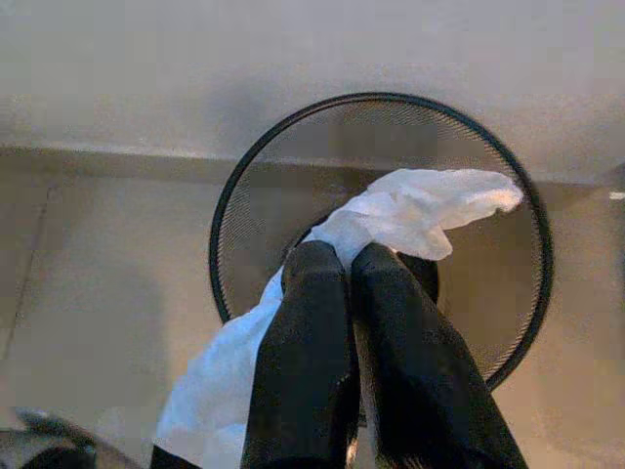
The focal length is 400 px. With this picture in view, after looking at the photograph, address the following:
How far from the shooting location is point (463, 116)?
0.312 metres

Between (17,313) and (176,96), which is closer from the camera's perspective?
(176,96)

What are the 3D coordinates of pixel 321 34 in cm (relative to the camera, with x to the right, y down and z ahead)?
(0.6, -13.3, 26.9)

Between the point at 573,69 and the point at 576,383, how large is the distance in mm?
389

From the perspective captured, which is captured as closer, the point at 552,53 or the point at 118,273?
the point at 552,53

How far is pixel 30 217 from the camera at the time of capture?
64.0cm

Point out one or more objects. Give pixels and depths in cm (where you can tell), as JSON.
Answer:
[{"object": "black wire-mesh wastebasket", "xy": [422, 273]}, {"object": "crumpled white tissue", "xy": [410, 216], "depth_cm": 10.2}]

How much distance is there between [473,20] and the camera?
24.1cm

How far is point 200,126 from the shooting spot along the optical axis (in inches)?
16.72

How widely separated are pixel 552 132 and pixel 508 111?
0.179 feet

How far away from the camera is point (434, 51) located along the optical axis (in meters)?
0.270

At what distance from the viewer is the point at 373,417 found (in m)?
0.065

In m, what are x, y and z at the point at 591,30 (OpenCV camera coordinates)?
(0.169, -0.120, 0.240)

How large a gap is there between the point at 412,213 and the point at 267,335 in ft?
0.184

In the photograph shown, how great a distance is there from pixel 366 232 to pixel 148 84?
1.095ft

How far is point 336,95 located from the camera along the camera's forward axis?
1.081 feet

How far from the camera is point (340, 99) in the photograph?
317mm

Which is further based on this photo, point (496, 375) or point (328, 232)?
point (496, 375)
